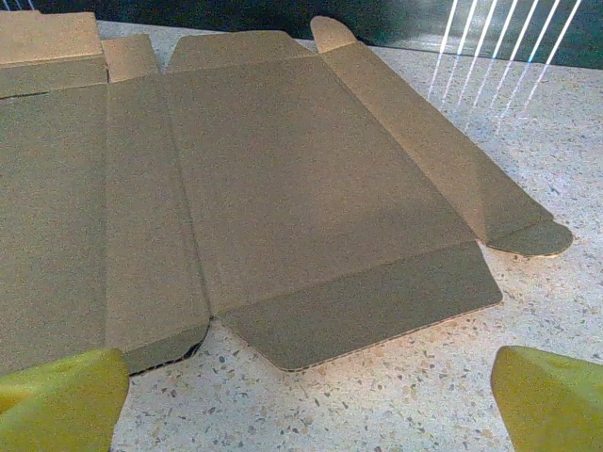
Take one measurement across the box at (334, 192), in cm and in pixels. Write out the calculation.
Real span ≈ 34.7 cm
Edges: (9, 192), (524, 192)
Apparent span = 524 - 9 = 515 px
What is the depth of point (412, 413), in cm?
15.7
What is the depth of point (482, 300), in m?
0.192
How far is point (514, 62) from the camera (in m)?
0.386
